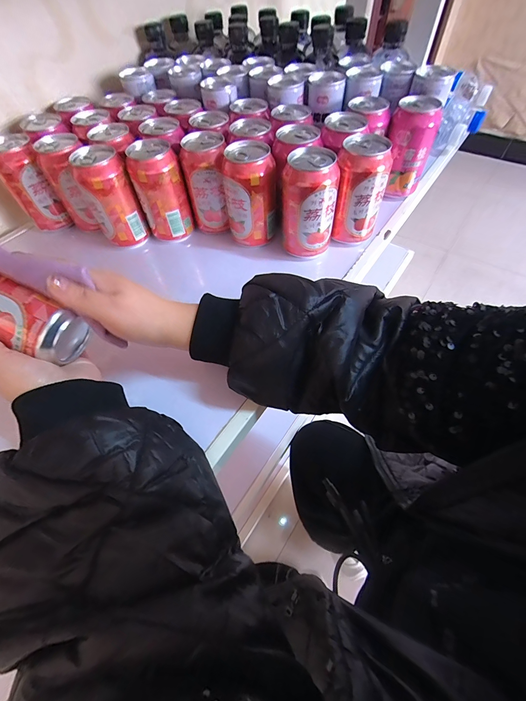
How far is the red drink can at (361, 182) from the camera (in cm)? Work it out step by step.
Edge pixels: (367, 133), (358, 243)
Real size: about 14.1 cm
Apparent size = sqrt((367 - 358)^2 + (243 - 133)^2) = 110 px
Focal length: about 300 px
Depth = focal length * real size / apparent size = 300 * 14.1 / 110 = 38.5 cm
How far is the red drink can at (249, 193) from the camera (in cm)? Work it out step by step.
Edge pixels: (249, 139), (248, 246)
Real size: about 13.9 cm
Apparent size = sqrt((249 - 248)^2 + (246 - 139)^2) = 107 px
Depth = focal length * real size / apparent size = 300 * 13.9 / 107 = 39.0 cm
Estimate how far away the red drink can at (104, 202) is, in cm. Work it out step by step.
Edge pixels: (88, 144), (127, 247)
Real size: about 14.8 cm
Apparent size = sqrt((127 - 88)^2 + (247 - 144)^2) = 110 px
Depth = focal length * real size / apparent size = 300 * 14.8 / 110 = 40.4 cm
